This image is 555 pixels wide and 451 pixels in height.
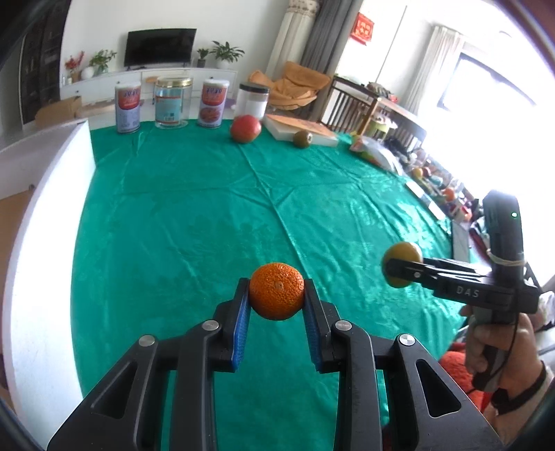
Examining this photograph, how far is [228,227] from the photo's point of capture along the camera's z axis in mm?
280

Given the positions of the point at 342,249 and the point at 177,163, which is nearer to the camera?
the point at 342,249

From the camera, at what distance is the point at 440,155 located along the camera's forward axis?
2252 millimetres

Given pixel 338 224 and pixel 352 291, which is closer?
pixel 352 291

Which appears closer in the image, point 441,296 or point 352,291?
point 441,296

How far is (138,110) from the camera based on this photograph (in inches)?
14.57

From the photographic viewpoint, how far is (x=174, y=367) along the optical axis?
6.2 centimetres

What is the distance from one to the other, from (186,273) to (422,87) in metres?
3.78

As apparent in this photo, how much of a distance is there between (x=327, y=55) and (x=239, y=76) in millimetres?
1182

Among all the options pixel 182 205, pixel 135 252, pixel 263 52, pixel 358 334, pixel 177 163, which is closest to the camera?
pixel 358 334

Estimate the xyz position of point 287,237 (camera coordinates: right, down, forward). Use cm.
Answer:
(1.8, 1.1, 29.7)

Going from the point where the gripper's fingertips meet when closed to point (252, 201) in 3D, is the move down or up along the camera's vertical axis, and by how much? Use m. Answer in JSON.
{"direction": "up", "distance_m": 0.079}

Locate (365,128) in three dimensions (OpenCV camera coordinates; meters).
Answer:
(0.903, -1.010, 1.832)

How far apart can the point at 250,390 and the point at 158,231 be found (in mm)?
208

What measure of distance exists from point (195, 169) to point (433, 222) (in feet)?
2.01

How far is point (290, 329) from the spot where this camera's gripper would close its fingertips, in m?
0.10

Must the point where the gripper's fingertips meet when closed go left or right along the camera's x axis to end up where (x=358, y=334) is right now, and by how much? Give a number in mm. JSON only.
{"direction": "right", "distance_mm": 32}

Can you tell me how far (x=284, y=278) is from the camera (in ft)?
0.37

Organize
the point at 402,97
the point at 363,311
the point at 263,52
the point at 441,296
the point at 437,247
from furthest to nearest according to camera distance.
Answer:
the point at 402,97 → the point at 263,52 → the point at 437,247 → the point at 363,311 → the point at 441,296

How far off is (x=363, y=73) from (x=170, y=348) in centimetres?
314.8

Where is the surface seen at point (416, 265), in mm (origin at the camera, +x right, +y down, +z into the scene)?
(137, 35, 171)

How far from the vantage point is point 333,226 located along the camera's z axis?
342 mm

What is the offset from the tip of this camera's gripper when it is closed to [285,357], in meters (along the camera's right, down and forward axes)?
(0.011, 0.092, 0.054)

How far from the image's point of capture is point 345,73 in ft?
6.69

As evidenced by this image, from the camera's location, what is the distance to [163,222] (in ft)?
0.83

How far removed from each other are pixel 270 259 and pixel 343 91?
8.023 feet

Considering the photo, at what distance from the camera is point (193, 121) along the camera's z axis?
488 mm
